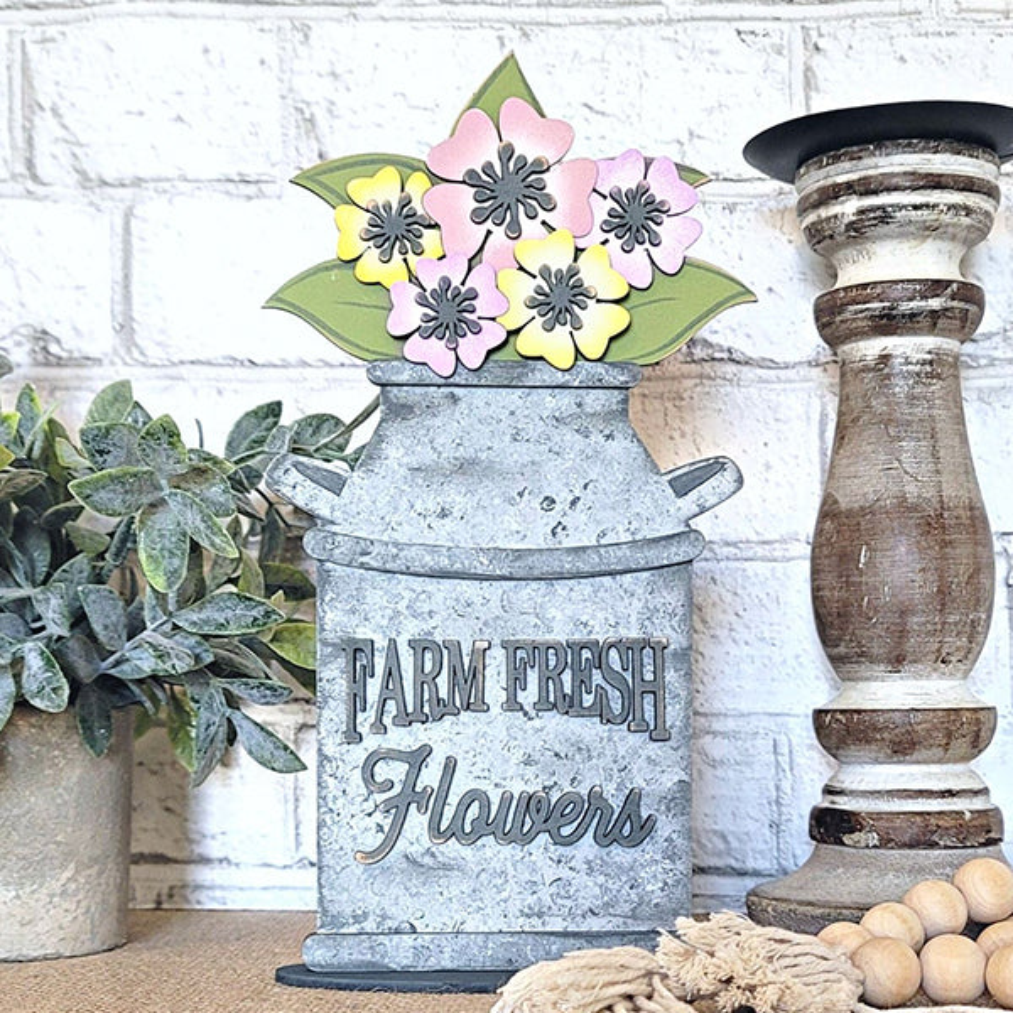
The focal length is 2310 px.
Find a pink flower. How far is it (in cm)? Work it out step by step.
Location: (507, 183)
Edges: (426, 211), (590, 159)
Span in the image = √((590 - 426)² + (211 - 159)²) = 172 px
Real span ≈ 5.6 cm
Depth = focal length · real span / span in the image = 2310 · 5.6 / 172 = 75.2 cm
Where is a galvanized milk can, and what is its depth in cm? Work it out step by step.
Location: (502, 671)
Edges: (482, 969), (517, 367)
Span in the image = √((517 - 482)² + (969 - 367)²) = 603 px
Real span ≈ 19.3 cm
Depth = focal length · real span / span in the image = 2310 · 19.3 / 603 = 73.9 cm
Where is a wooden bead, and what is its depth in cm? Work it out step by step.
Location: (888, 971)
Edges: (872, 939), (904, 1003)
Span in the image = √((904 - 872)² + (1003 - 939)²) = 72 px
Real span ≈ 2.1 cm
Depth = focal length · real span / span in the image = 2310 · 2.1 / 72 = 67.4 cm
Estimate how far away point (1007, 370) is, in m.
0.88
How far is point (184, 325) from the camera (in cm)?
89.7
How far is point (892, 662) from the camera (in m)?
0.77
